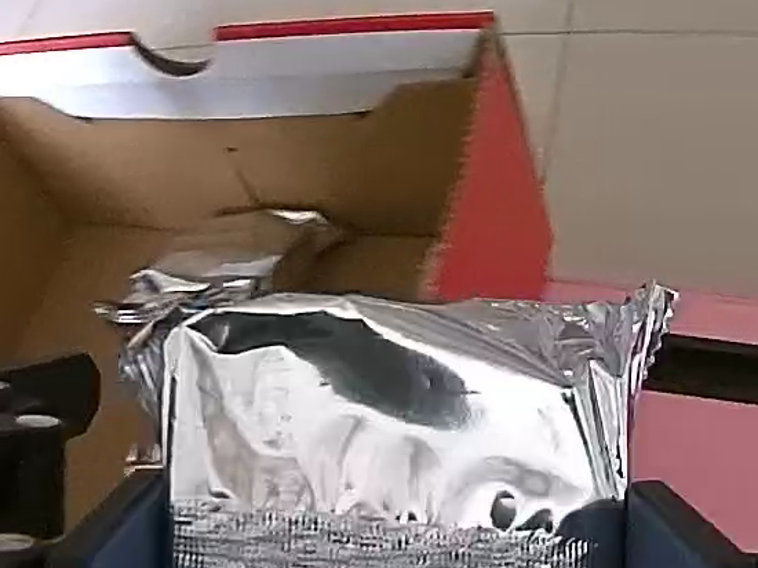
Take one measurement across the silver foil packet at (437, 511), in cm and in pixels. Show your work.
Real size: about 5.6 cm
Edge pixels: (173, 510), (622, 513)
Size in the image = sqrt((622 - 173)^2 + (513 - 510)^2) = 449 px
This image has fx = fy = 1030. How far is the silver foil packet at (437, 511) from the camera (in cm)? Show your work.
Depth = focal length * real size / size in the image = 1030 * 5.6 / 449 = 12.8 cm
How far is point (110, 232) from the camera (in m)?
0.468
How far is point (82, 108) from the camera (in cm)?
39.5
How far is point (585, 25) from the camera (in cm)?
84.5
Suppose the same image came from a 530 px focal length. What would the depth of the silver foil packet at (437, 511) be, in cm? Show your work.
Depth = focal length * real size / size in the image = 530 * 5.6 / 449 = 6.6 cm
